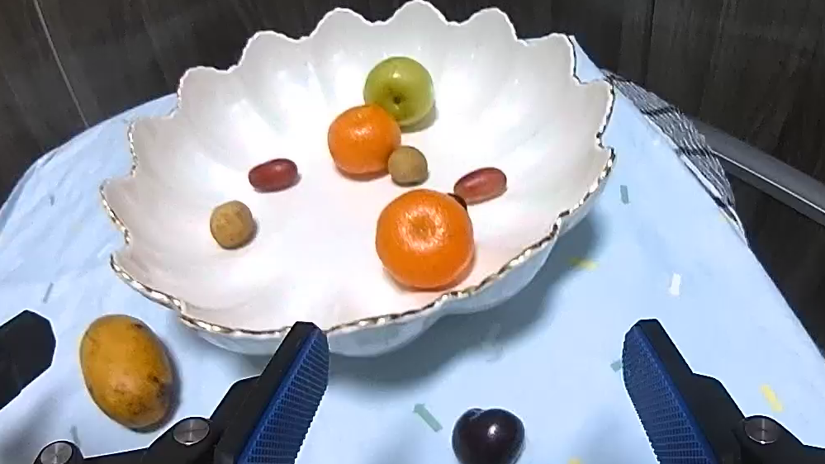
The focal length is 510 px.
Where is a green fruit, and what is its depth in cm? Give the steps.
Position in the image: (400, 87)
Edge pixels: (372, 69), (431, 109)
Span in the image = sqrt((431 - 372)^2 + (109 - 69)^2) = 71 px
Physical span: about 4.7 cm
Depth = focal length * physical span / span in the image = 510 * 4.7 / 71 = 33.8 cm
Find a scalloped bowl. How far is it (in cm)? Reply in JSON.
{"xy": [515, 110], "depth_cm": 32.4}
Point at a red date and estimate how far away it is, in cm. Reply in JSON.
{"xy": [272, 177], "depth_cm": 29.9}
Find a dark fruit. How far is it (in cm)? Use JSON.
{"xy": [488, 437], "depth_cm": 16.9}
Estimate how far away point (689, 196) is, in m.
0.278
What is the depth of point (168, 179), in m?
0.270
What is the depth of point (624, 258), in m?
0.254
